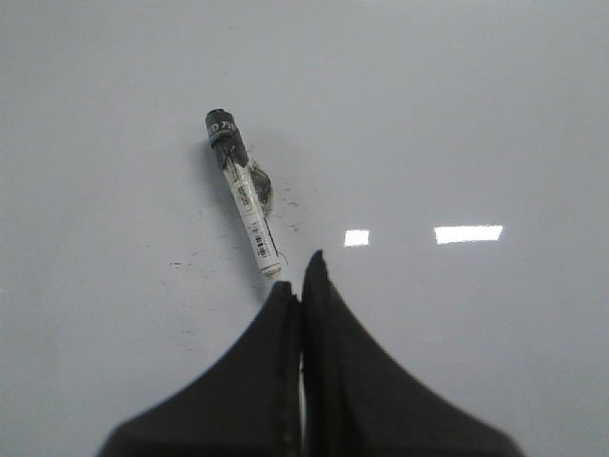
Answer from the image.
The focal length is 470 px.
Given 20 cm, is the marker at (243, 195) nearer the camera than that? Nope.
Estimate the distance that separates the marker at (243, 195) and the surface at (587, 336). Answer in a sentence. The distance separating the marker at (243, 195) and the surface at (587, 336) is roughly 24.8 cm.
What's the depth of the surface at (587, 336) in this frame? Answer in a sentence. The z-distance from the camera to the surface at (587, 336) is 31.4 cm.
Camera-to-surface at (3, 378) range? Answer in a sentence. The camera sees the surface at (3, 378) at a depth of 31.1 cm.
